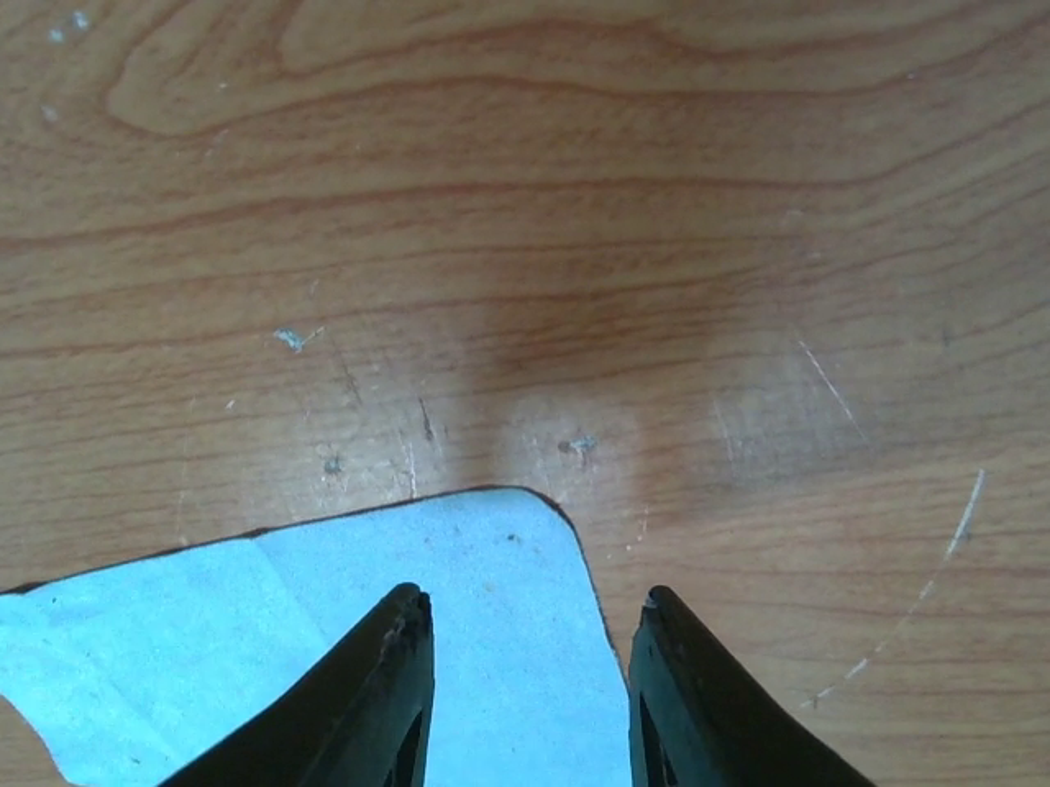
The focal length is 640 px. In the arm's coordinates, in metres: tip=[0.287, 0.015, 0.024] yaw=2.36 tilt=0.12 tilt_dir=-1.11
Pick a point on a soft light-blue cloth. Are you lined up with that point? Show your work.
Soft light-blue cloth: pixel (133, 663)
Going straight down, the gripper lands at: (545, 538)
Error right in the picture ~ -0.090 m
Error up in the picture ~ -0.041 m
Picture right, in the arm's axes = (cos(yaw), sin(yaw)) = (cos(2.36), sin(2.36)) = (-0.710, 0.704)
Picture up, in the arm's axes = (-sin(yaw), cos(yaw)) = (-0.704, -0.710)
Move = error right * picture right + error up * picture up = -0.090 * (-0.710, 0.704) + (-0.041) * (-0.704, -0.710) = (0.093, -0.034) m
New position = tip + move = (0.287, 0.015) + (0.093, -0.034) = (0.380, -0.019) m
Length of the move = sqrt(0.093**2 + (-0.034)**2) = 0.099 m
Lined up (within 0.02 m)? 0.099 >= 0.02, so no
